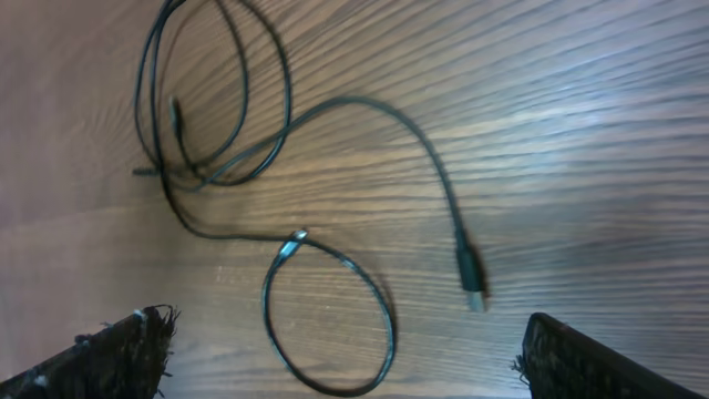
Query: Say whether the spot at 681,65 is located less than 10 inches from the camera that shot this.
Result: Yes.
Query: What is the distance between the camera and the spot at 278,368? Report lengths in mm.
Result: I'd estimate 322 millimetres.
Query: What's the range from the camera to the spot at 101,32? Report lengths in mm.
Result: Roughly 432 millimetres from the viewpoint.
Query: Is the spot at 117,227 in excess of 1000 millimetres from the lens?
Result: No.
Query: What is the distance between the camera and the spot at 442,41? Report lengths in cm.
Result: Estimated at 21.8 centimetres.
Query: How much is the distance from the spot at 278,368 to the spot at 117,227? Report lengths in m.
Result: 0.289 metres
